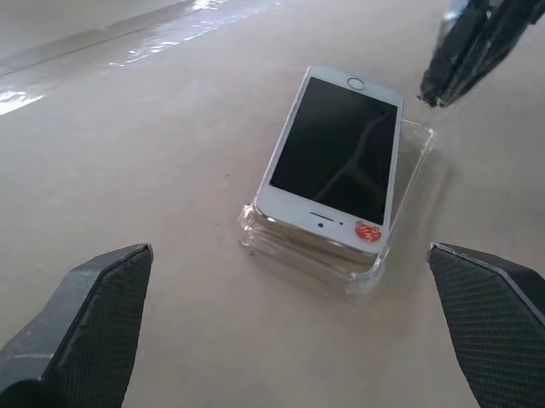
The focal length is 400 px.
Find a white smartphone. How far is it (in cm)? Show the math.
Position in the image: (329, 180)
Edges: (281, 136), (393, 176)
Size in pixels = sqrt((393 - 281)**2 + (176 - 136)**2) = 119 px
Real size ~ 5.5 cm
Depth = focal length * real size / size in pixels = 400 * 5.5 / 119 = 18.5 cm
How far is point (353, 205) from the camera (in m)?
0.168
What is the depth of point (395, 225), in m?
0.172
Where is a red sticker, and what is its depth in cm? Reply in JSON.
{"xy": [369, 233], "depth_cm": 16.0}
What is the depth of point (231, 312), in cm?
13.9
